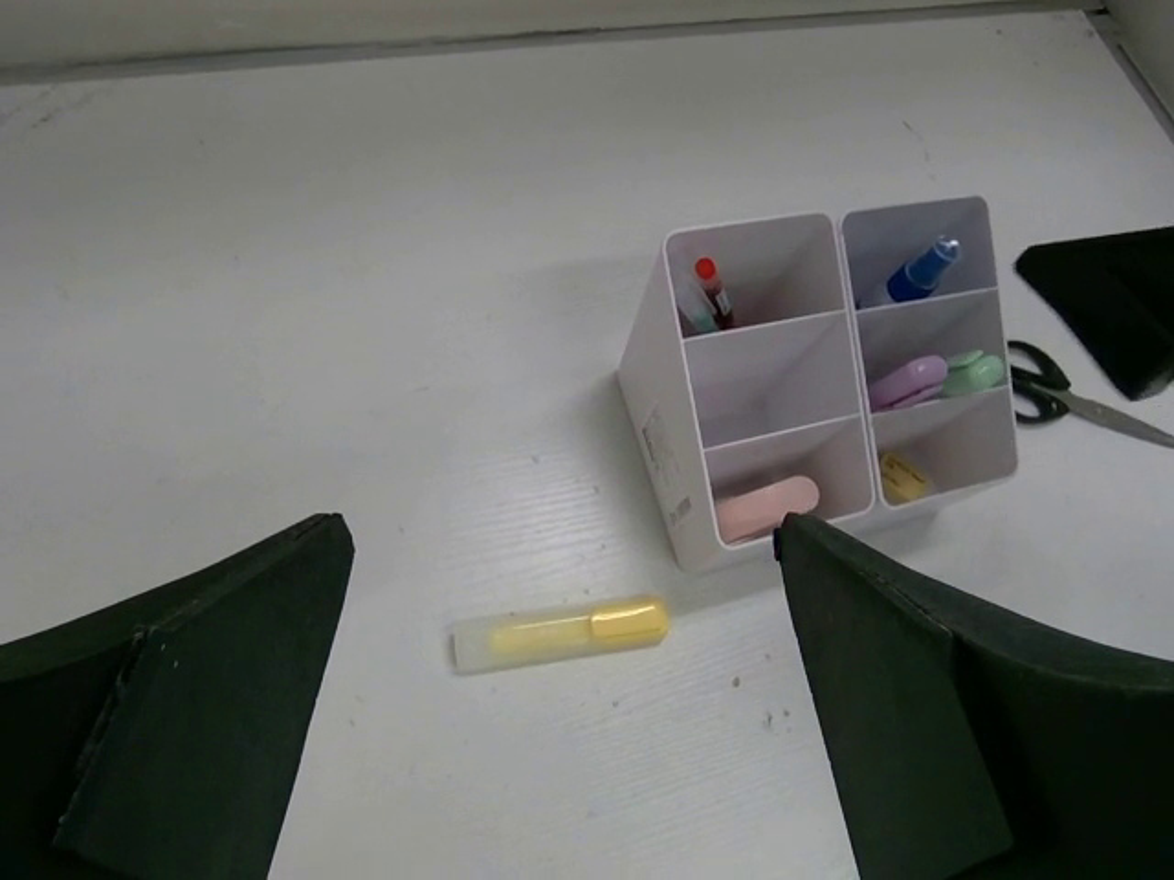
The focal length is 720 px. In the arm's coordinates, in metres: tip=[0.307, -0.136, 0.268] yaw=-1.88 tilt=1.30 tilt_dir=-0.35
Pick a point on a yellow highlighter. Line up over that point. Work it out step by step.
Yellow highlighter: pixel (560, 633)
Going straight down, the gripper lands at: (506, 667)
Offset right in the picture: about 0.028 m
Offset up in the picture: about 0.017 m
Picture right, in the arm's axes = (cos(yaw), sin(yaw)) = (cos(-1.88), sin(-1.88)) = (-0.304, -0.953)
Picture up, in the arm's axes = (-sin(yaw), cos(yaw)) = (0.953, -0.304)
Move = offset right * picture right + offset up * picture up = 0.028 * (-0.304, -0.953) + 0.017 * (0.953, -0.304) = (0.008, -0.032) m
Target = tip + move = (0.307, -0.136) + (0.008, -0.032) = (0.315, -0.168) m
Length of the move = sqrt(0.008^2 + (-0.032)^2) = 0.033 m
Lined up before moving (within 0.02 m)? 0.033 >= 0.02, so no
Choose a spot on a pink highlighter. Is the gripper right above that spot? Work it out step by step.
Pink highlighter: pixel (914, 384)
Going straight down, the gripper lands at: (506, 667)
Offset right in the picture: about 0.193 m
Offset up in the picture: about 0.128 m
Picture right, in the arm's axes = (cos(yaw), sin(yaw)) = (cos(-1.88), sin(-1.88)) = (-0.304, -0.953)
Picture up, in the arm's axes = (-sin(yaw), cos(yaw)) = (0.953, -0.304)
Move = offset right * picture right + offset up * picture up = 0.193 * (-0.304, -0.953) + 0.128 * (0.953, -0.304) = (0.063, -0.223) m
Target = tip + move = (0.307, -0.136) + (0.063, -0.223) = (0.370, -0.359) m
Length of the move = sqrt(0.063^2 + (-0.223)^2) = 0.232 m
Lined up (within 0.02 m)? 0.232 >= 0.02, so no
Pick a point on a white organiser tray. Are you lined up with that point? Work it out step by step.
White organiser tray: pixel (743, 407)
Going straight down, the gripper lands at: (506, 667)
Offset right in the picture: about 0.143 m
Offset up in the picture: about 0.160 m
Picture right, in the arm's axes = (cos(yaw), sin(yaw)) = (cos(-1.88), sin(-1.88)) = (-0.304, -0.953)
Picture up, in the arm's axes = (-sin(yaw), cos(yaw)) = (0.953, -0.304)
Move = offset right * picture right + offset up * picture up = 0.143 * (-0.304, -0.953) + 0.160 * (0.953, -0.304) = (0.109, -0.185) m
Target = tip + move = (0.307, -0.136) + (0.109, -0.185) = (0.416, -0.321) m
Length of the move = sqrt(0.109^2 + (-0.185)^2) = 0.215 m
Lined up (within 0.02 m)? 0.215 >= 0.02, so no
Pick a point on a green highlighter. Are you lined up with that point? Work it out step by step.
Green highlighter: pixel (976, 371)
Going straight down, the gripper lands at: (506, 667)
Offset right in the picture: about 0.234 m
Offset up in the picture: about 0.140 m
Picture right, in the arm's axes = (cos(yaw), sin(yaw)) = (cos(-1.88), sin(-1.88)) = (-0.304, -0.953)
Picture up, in the arm's axes = (-sin(yaw), cos(yaw)) = (0.953, -0.304)
Move = offset right * picture right + offset up * picture up = 0.234 * (-0.304, -0.953) + 0.140 * (0.953, -0.304) = (0.062, -0.266) m
Target = tip + move = (0.307, -0.136) + (0.062, -0.266) = (0.369, -0.402) m
Length of the move = sqrt(0.062^2 + (-0.266)^2) = 0.273 m
Lined up (within 0.02 m)? 0.273 >= 0.02, so no
